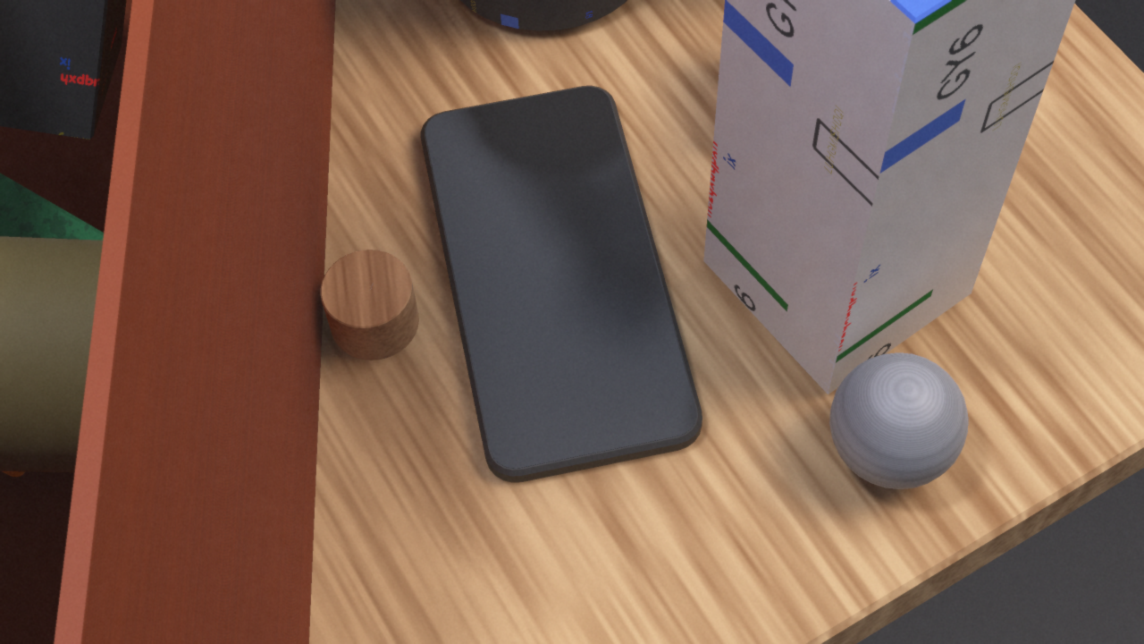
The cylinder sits 54 centimetres from the camera.
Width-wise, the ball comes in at 4 centimetres.
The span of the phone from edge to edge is 7 centimetres.
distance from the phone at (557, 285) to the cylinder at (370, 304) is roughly 6 centimetres
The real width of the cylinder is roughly 3 centimetres.
